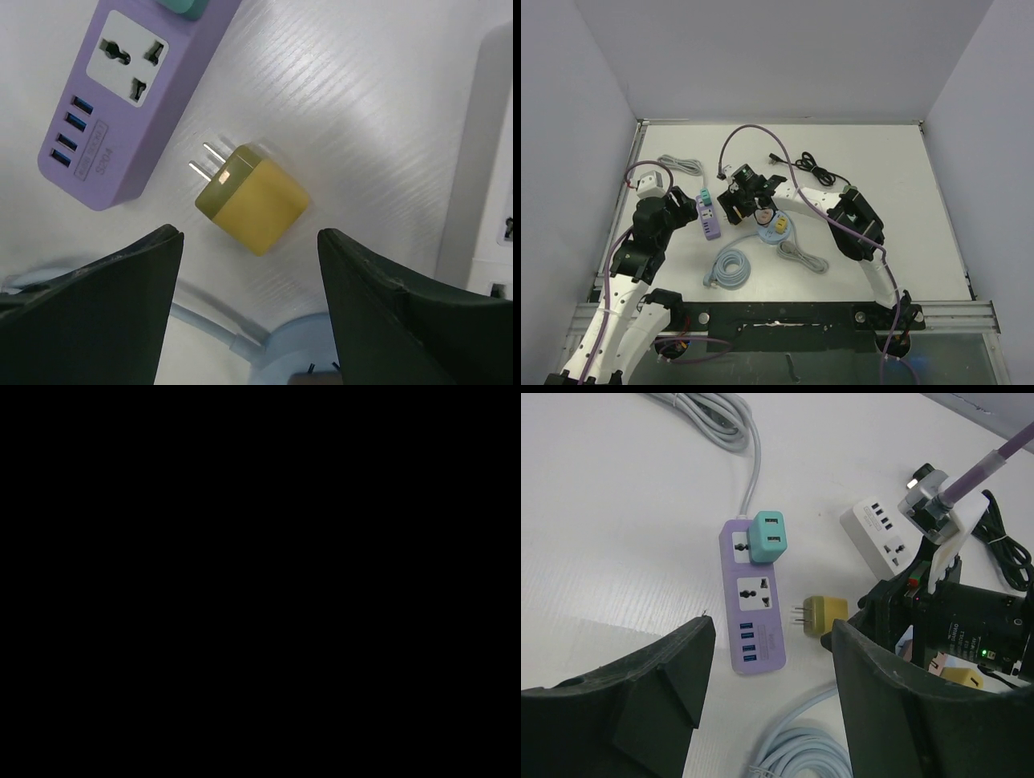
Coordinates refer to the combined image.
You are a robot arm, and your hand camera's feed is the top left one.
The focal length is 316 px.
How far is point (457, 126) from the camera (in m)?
0.152
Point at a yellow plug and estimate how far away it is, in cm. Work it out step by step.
Location: (255, 199)
Opposite edges: (217, 226), (268, 158)
Size in the image = √((268 - 217)² + (226 - 158)²) = 85 px
Real size ≈ 4.2 cm
Distance from the camera = focal length × real size / size in the image = 316 × 4.2 / 85 = 15.6 cm
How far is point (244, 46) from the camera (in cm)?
16.2
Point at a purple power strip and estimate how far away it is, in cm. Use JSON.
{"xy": [128, 104], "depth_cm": 14.9}
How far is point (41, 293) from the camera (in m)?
0.061
